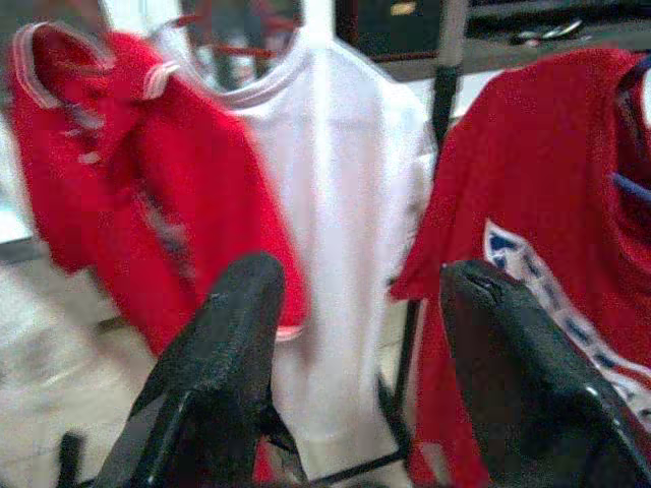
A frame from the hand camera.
What's the depth to the surface at (256, 390)? Reply in plain English.
It's roughly 7.6 centimetres from the lens.
Could you check which is nearer to the camera, the surface at (363, 350) or the surface at (604, 117)? Reply in plain English.
The surface at (604, 117), it seems.
what depth is the surface at (240, 167) at
Reply in plain English.
It's 32.4 centimetres away.
Compute the depth of the surface at (461, 122) in camera coordinates. Reply in plain English.
37.6 centimetres from the camera.
The surface at (333, 132): less than 20 centimetres from camera?
no
What is the distance between the surface at (272, 238) and the surface at (240, 167), measured point to point? Reply in plain English.
They're about 6.2 centimetres apart.
Not the pixel distance, the real one: how far is the surface at (363, 350) from the surface at (256, 390)? Reply in plain English.
Close to 48.5 centimetres.
Tell me the distance from the camera to the surface at (272, 238). Reply in plain English.
Its depth is about 34.2 centimetres.
